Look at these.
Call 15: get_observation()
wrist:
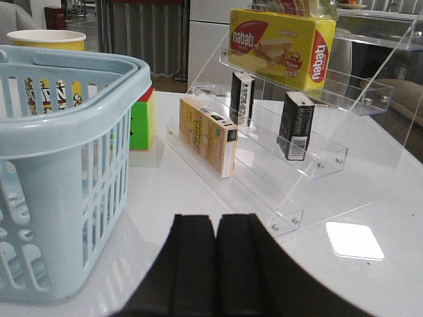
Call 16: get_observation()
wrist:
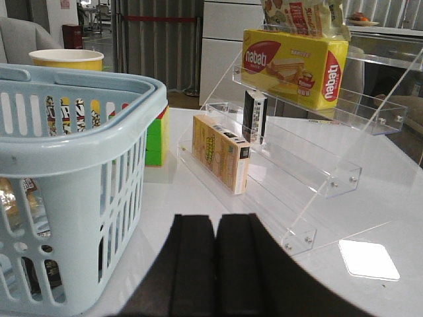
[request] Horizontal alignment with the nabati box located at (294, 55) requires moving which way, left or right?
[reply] right
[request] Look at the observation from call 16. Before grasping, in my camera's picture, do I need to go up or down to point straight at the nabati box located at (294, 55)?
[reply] up
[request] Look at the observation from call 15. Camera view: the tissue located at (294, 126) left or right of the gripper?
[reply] right
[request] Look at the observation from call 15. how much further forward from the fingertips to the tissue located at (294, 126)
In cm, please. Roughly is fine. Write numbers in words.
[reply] twenty-seven centimetres
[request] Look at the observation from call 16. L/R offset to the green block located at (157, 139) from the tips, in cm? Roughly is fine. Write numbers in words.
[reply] left by nine centimetres
